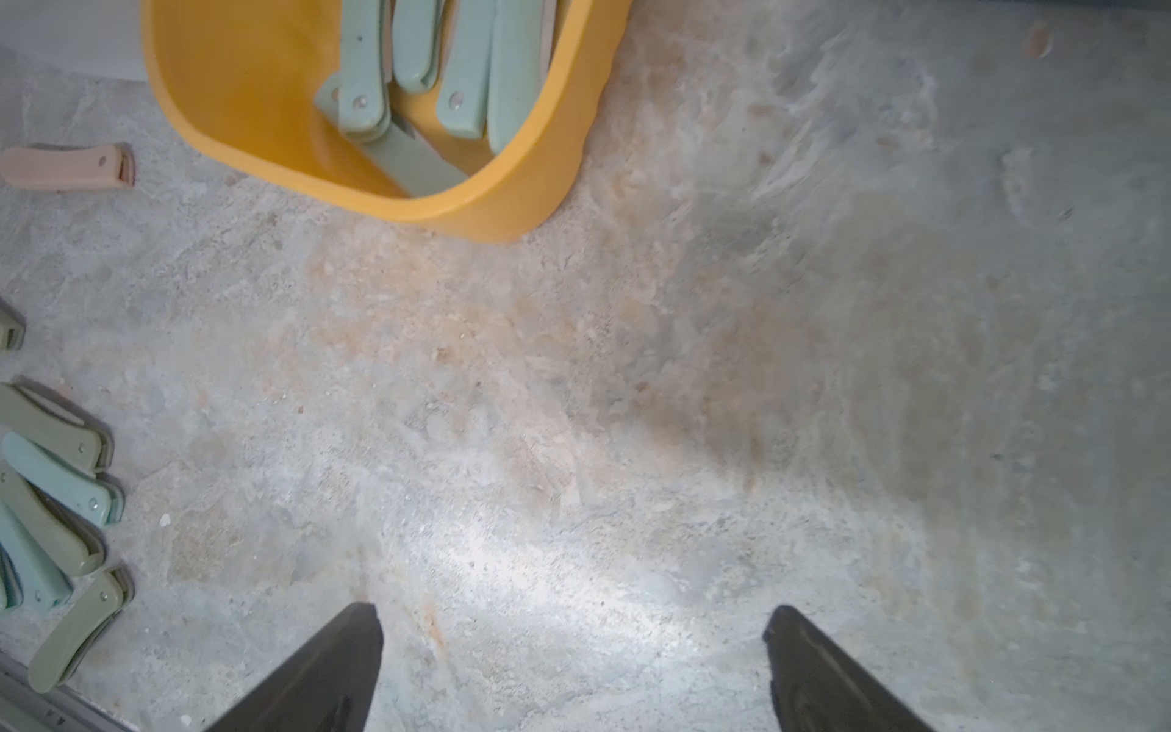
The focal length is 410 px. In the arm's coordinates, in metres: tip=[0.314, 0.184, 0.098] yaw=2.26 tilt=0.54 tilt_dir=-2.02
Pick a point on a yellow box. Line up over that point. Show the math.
Yellow box: at (241, 59)
Going straight down, the gripper lands at: (620, 515)
Error right in the image ~ -0.152 m
Error up in the image ~ 0.180 m
Image right, in the arm's axes = (cos(yaw), sin(yaw)) = (cos(2.26), sin(2.26)) = (-0.636, 0.772)
Image up, in the arm's axes = (-sin(yaw), cos(yaw)) = (-0.772, -0.636)
Move = error right * image right + error up * image up = -0.152 * (-0.636, 0.772) + 0.180 * (-0.772, -0.636) = (-0.042, -0.232) m
Goal = tip + move = (0.314, 0.184) + (-0.042, -0.232) = (0.272, -0.048) m
Distance to move = sqrt((-0.042)**2 + (-0.232)**2) = 0.236 m
Already lined up (within 0.02 m)? 0.236 >= 0.02, so no
